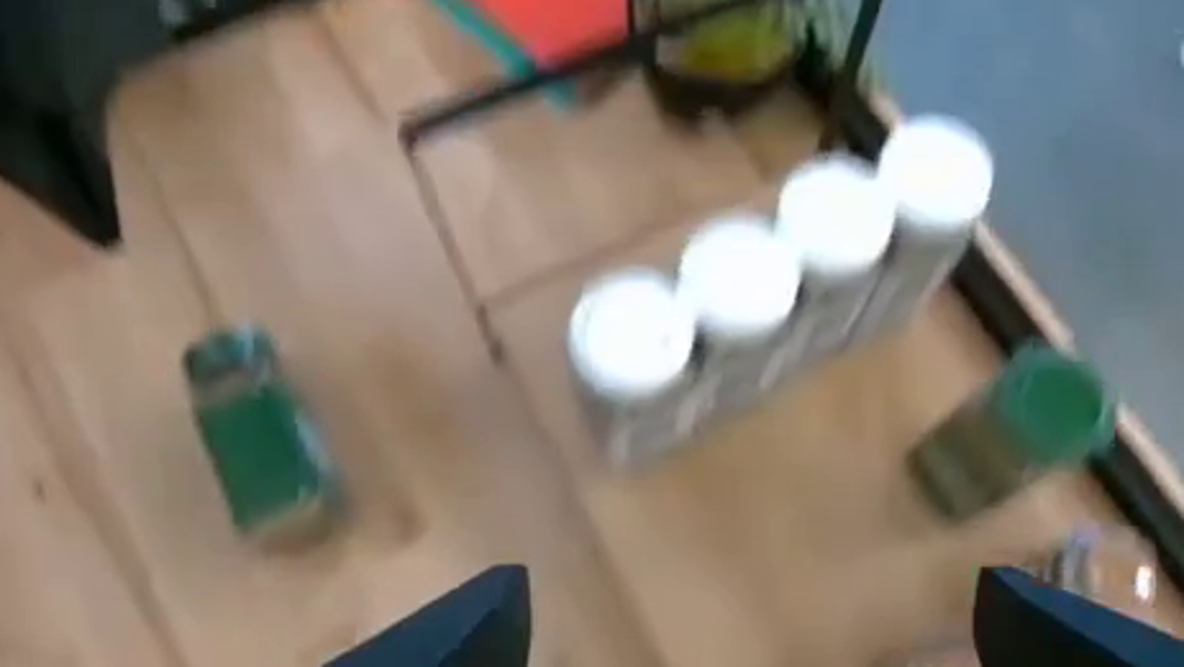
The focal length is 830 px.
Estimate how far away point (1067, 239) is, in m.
1.39
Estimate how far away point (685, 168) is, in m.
0.49
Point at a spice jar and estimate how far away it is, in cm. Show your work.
Location: (272, 465)
Opposite edges: (220, 331), (301, 539)
Span in pixels = √((301 - 220)² + (539 - 331)²) = 223 px
True span ≈ 11.0 cm
Depth = focal length · true span / span in pixels = 830 · 11.0 / 223 = 40.9 cm
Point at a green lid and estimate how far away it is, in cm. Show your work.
Location: (1054, 404)
Opposite edges: (1018, 351), (1088, 456)
Span in pixels = √((1088 - 1018)² + (456 - 351)²) = 126 px
True span ≈ 4.5 cm
Depth = focal length · true span / span in pixels = 830 · 4.5 / 126 = 29.6 cm
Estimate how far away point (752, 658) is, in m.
0.37
